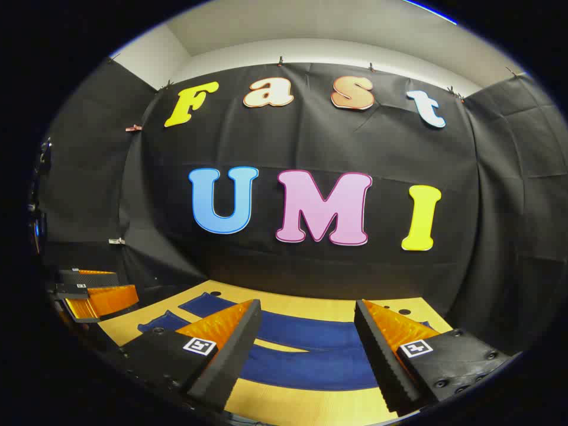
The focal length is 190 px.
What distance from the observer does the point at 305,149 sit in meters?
0.745

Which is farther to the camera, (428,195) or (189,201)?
(189,201)

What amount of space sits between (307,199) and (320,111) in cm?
46.3

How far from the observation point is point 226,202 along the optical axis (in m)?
0.819

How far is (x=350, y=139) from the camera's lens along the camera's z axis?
0.706 metres

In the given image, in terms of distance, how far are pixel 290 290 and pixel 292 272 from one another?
112mm

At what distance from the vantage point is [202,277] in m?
0.909

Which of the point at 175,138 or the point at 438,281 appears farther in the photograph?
the point at 175,138

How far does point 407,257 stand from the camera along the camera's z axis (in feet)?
2.207

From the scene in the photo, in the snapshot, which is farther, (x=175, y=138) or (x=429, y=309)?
(x=175, y=138)

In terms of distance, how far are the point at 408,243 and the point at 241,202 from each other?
0.750 m

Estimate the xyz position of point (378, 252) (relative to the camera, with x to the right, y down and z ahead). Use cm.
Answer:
(38.8, 18.6, 70.0)

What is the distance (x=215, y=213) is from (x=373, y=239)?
2.288ft

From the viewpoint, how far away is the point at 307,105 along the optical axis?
736 mm

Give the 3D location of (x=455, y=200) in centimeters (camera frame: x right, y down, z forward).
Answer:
(79.2, -7.3, 61.1)

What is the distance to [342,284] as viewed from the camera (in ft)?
2.450

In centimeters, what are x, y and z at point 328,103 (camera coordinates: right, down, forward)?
(18.6, -57.7, 72.7)

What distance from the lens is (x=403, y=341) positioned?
66mm

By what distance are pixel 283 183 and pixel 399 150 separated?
1.738ft

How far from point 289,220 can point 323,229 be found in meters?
0.144

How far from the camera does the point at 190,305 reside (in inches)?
25.12
